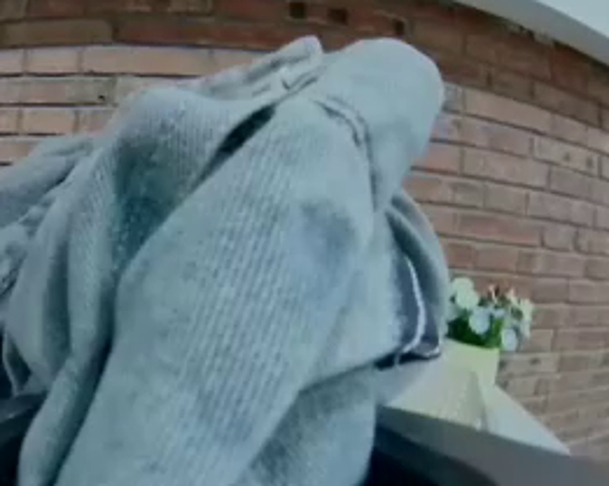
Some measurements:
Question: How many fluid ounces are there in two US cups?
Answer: There are 16 US fluid ounces in two US cups.

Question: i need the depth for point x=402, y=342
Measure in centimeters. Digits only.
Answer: 9.3

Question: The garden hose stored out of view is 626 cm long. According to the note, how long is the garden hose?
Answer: 626 cm

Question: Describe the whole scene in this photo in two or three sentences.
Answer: A bunched-up piece of grey-blue ribbed fabric fills much of the view. Behind it is a brick wall, and to the right is a pale yellow pot of white flowers with green leaves. Dark edges are visible along the bottom of the photo.

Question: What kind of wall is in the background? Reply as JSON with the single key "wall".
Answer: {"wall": "brick"}

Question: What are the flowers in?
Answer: The flowers are in a pale yellow pot.

